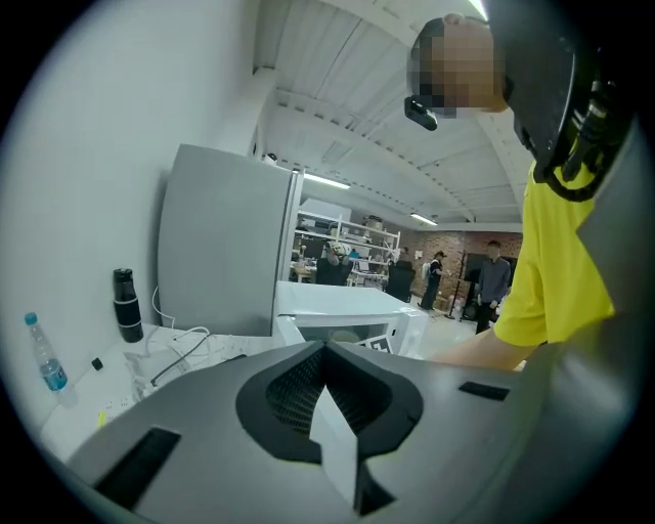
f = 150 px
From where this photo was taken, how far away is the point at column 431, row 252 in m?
4.60
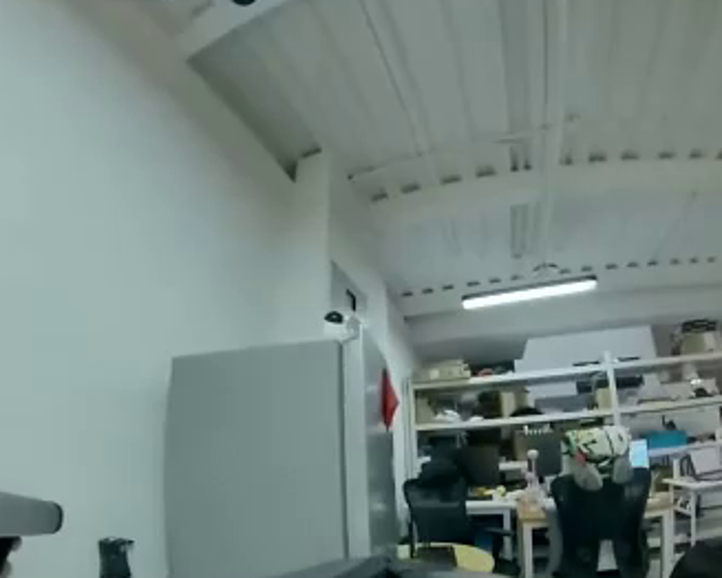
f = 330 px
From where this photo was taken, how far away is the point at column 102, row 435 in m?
0.68
